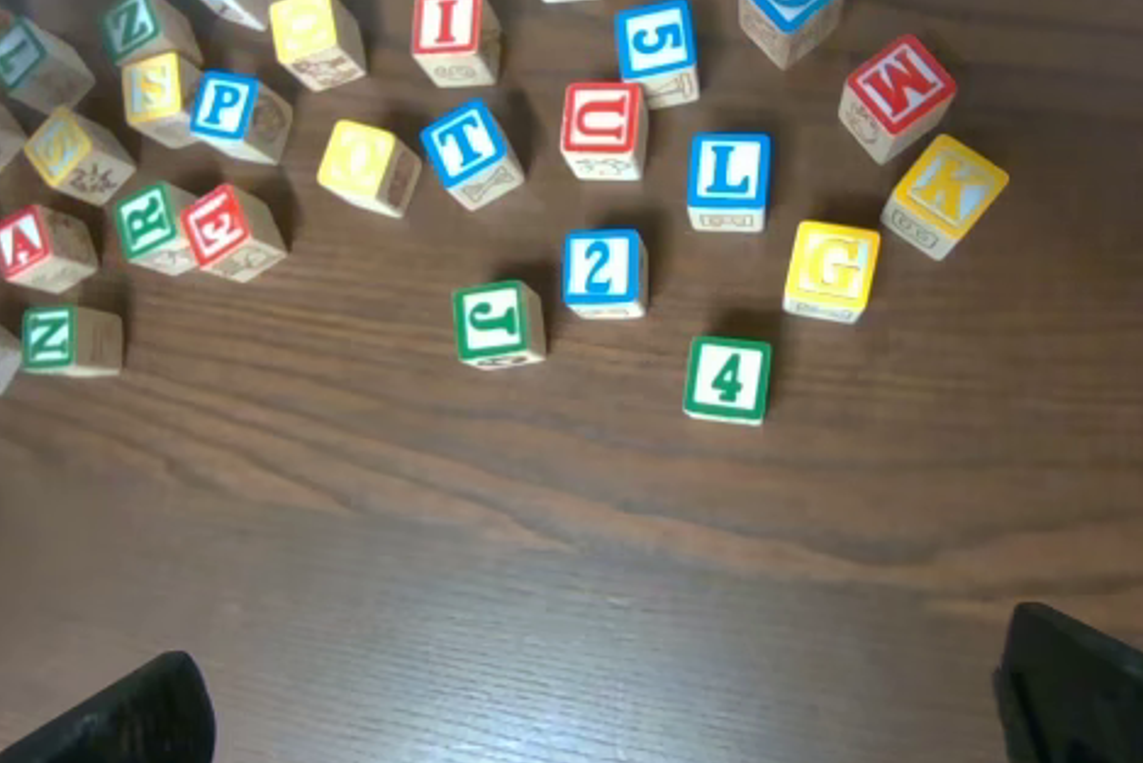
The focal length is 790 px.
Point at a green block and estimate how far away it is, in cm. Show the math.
Pixel: (727, 361)
Edges: (687, 375), (769, 385)
Size in pixels = √((769 - 687)² + (385 - 375)²) = 83 px
Real size ≈ 3.1 cm
Depth = focal length · real size / size in pixels = 790 · 3.1 / 83 = 29.5 cm
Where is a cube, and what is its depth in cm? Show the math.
Pixel: (500, 332)
Edges: (493, 283), (505, 365)
Size in pixels = √((505 - 493)² + (365 - 283)²) = 83 px
Real size ≈ 3.4 cm
Depth = focal length · real size / size in pixels = 790 · 3.4 / 83 = 32.4 cm
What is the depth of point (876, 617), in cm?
31.2
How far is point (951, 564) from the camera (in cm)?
30.8
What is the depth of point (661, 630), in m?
0.329
